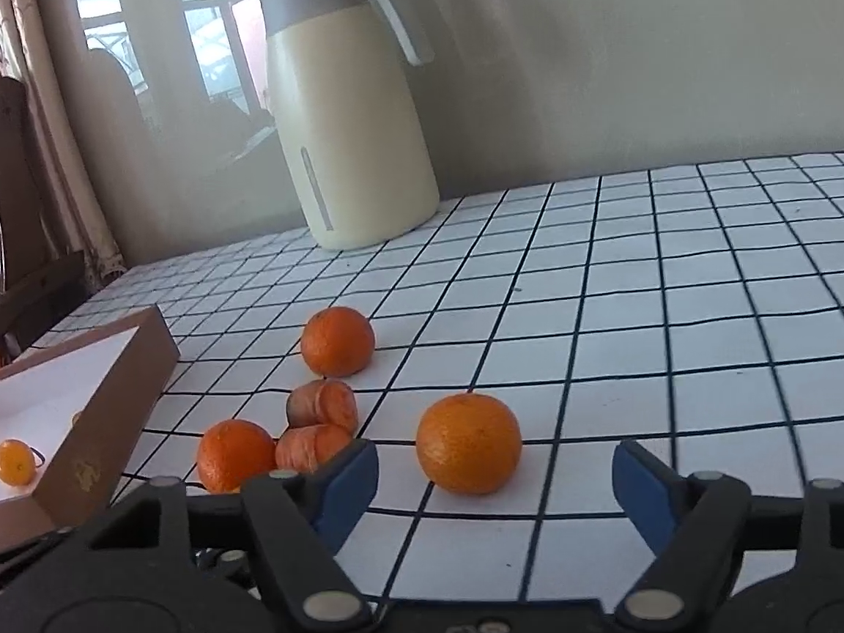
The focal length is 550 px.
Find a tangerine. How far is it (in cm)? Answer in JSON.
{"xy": [469, 437], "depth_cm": 18.8}
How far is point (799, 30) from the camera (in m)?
0.413
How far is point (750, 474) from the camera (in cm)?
17.4
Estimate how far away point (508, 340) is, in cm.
29.4
